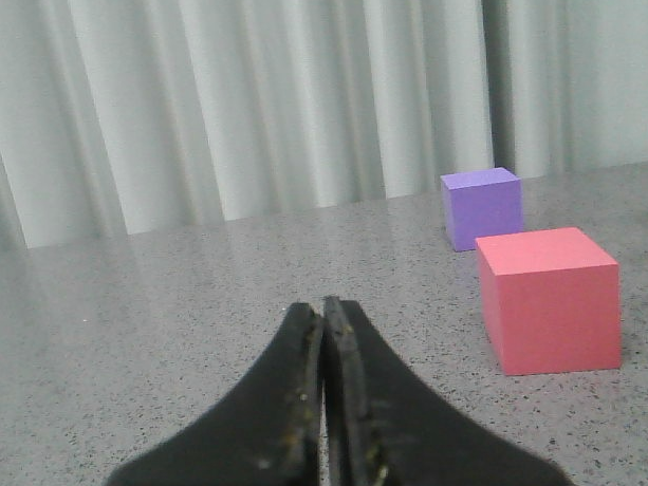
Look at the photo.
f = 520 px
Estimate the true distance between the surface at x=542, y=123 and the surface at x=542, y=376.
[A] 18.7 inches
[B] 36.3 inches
[A] 18.7 inches
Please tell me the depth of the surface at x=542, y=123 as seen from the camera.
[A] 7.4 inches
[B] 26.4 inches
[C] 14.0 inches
[B] 26.4 inches
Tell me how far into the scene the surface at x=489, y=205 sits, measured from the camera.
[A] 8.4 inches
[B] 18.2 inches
[B] 18.2 inches
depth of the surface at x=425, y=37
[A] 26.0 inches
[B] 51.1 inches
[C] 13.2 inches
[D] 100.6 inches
[A] 26.0 inches
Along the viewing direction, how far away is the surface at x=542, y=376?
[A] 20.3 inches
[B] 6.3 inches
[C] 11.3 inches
[C] 11.3 inches
